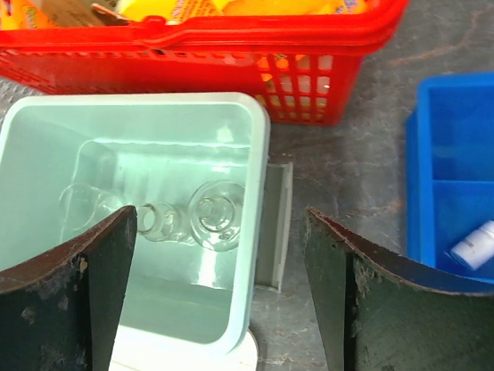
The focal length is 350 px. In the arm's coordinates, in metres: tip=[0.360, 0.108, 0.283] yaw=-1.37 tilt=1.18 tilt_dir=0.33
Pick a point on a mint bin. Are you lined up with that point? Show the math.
Mint bin: pixel (259, 171)
Going straight down, the gripper lands at: (273, 239)
Offset right in the picture ≈ -0.006 m
Offset up in the picture ≈ 0.052 m
Picture right, in the arm's axes = (cos(yaw), sin(yaw)) = (cos(-1.37), sin(-1.37)) = (0.199, -0.980)
Picture up, in the arm's axes = (-sin(yaw), cos(yaw)) = (0.980, 0.199)
Move = offset right × picture right + offset up × picture up = -0.006 × (0.199, -0.980) + 0.052 × (0.980, 0.199) = (0.050, 0.016) m
Target = tip + move = (0.360, 0.108) + (0.050, 0.016) = (0.410, 0.124) m
Distance to move = √(0.050² + 0.016²) = 0.052 m
Lined up (within 0.02 m)? 0.052 ≥ 0.02, so no
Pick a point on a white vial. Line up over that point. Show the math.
White vial: pixel (479, 244)
Going straight down, the gripper lands at: (273, 239)
Offset right in the picture ≈ 0.171 m
Offset up in the picture ≈ -0.004 m
Picture right, in the arm's axes = (cos(yaw), sin(yaw)) = (cos(-1.37), sin(-1.37)) = (0.199, -0.980)
Picture up, in the arm's axes = (-sin(yaw), cos(yaw)) = (0.980, 0.199)
Move = offset right × picture right + offset up × picture up = 0.171 × (0.199, -0.980) + (-0.004) × (0.980, 0.199) = (0.030, -0.168) m
Target = tip + move = (0.360, 0.108) + (0.030, -0.168) = (0.390, -0.060) m
Distance to move = √(0.030² + (-0.168)²) = 0.171 m
Lined up to begin with (within 0.02 m)? 0.171 ≥ 0.02, so no
